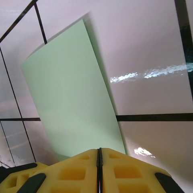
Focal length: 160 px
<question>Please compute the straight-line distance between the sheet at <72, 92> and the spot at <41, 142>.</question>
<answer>around 9.4 cm</answer>
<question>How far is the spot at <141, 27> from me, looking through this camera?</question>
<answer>around 7.7 cm</answer>
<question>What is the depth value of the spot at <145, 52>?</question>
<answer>around 7.9 cm</answer>
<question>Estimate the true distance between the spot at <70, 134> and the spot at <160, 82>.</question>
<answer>around 9.2 cm</answer>
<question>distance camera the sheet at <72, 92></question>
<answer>around 12.4 cm</answer>
